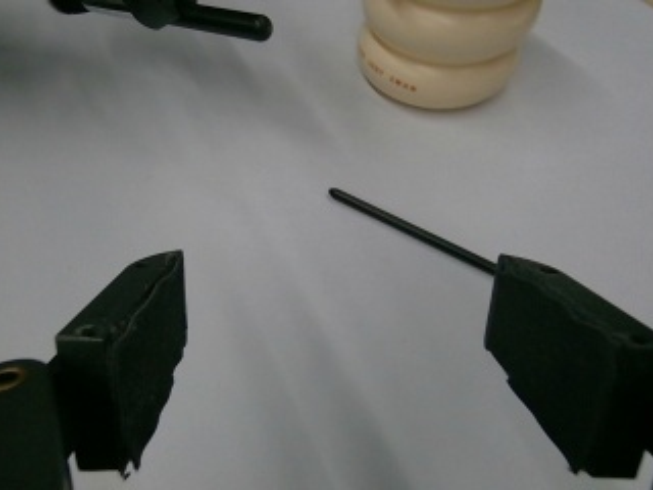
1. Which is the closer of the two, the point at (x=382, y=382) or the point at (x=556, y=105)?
The point at (x=382, y=382)
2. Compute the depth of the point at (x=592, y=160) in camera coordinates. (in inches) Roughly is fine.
11 inches
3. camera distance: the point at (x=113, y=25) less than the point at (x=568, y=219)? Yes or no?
No
